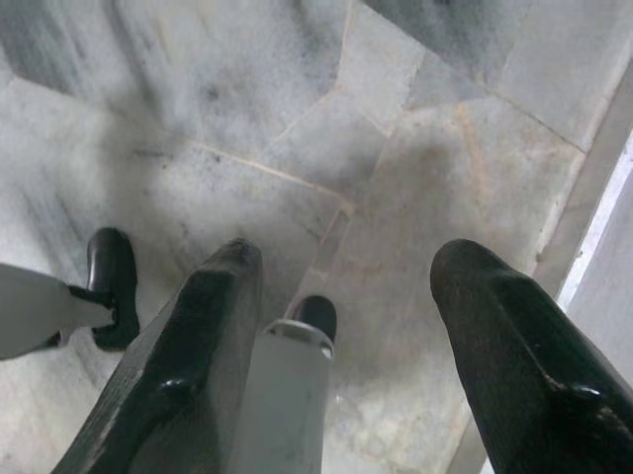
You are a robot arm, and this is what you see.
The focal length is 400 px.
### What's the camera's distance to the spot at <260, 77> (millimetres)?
654 millimetres

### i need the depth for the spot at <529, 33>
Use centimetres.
64.4 centimetres

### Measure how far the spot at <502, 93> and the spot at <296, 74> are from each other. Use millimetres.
335 millimetres

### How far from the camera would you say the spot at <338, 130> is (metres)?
0.648 metres

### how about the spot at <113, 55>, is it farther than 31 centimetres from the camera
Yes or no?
Yes

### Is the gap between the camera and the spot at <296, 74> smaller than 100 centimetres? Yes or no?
Yes

